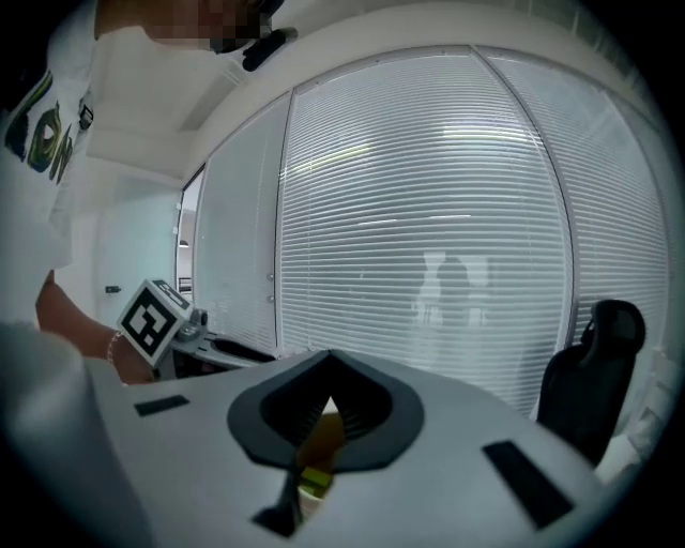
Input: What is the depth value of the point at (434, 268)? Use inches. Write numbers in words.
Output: seventeen inches
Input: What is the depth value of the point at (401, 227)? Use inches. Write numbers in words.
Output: nineteen inches
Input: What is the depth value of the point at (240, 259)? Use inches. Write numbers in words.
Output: thirty-two inches
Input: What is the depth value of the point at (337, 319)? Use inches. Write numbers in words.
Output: twenty-two inches
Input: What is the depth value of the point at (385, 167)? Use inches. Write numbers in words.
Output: nineteen inches
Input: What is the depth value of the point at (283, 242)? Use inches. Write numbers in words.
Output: twenty-six inches
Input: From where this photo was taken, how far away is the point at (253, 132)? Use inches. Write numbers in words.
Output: thirty-three inches
